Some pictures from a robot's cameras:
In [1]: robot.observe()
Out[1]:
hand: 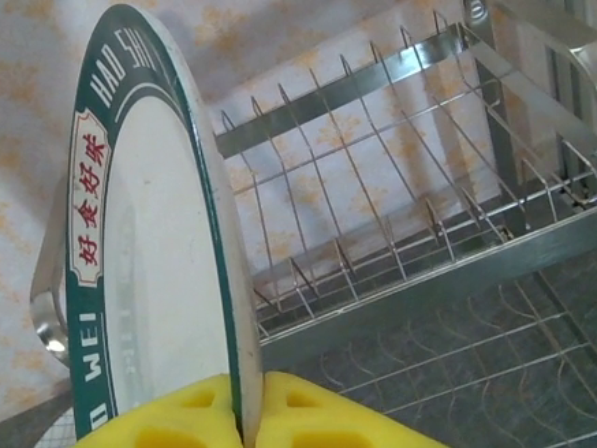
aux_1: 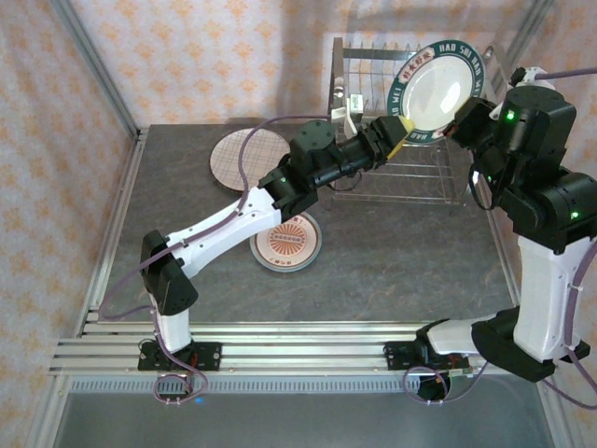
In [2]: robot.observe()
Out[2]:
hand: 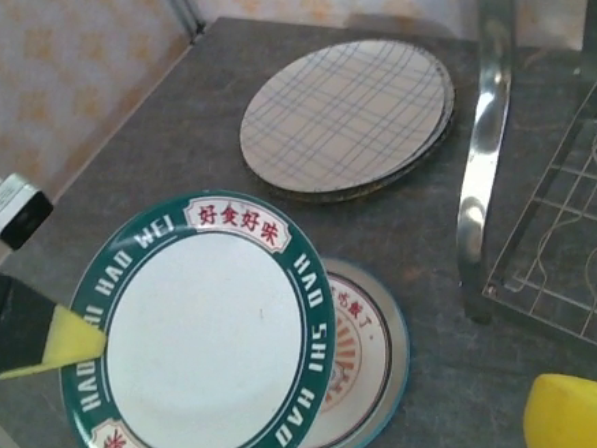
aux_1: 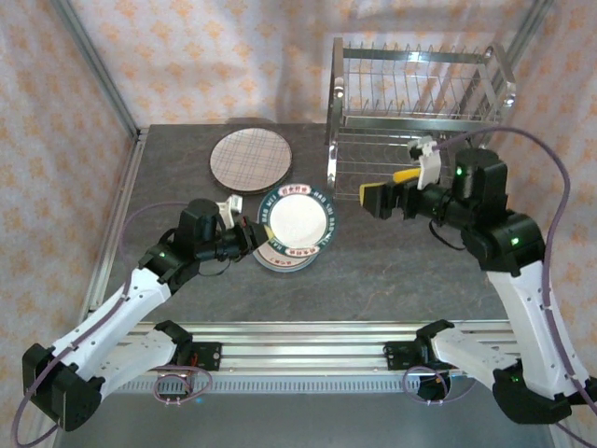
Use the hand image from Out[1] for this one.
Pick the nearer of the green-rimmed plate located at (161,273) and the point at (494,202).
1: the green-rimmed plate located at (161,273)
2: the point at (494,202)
1
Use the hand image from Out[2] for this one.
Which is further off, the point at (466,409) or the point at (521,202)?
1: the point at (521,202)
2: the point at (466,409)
1
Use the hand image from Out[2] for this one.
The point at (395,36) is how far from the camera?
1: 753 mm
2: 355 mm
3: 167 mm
1
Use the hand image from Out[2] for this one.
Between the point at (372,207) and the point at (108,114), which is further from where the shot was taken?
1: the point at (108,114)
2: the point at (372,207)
1
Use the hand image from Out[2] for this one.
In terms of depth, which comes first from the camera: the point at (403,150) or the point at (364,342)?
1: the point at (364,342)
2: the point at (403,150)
1
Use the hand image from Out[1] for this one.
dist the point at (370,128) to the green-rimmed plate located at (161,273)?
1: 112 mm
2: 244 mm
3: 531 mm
3
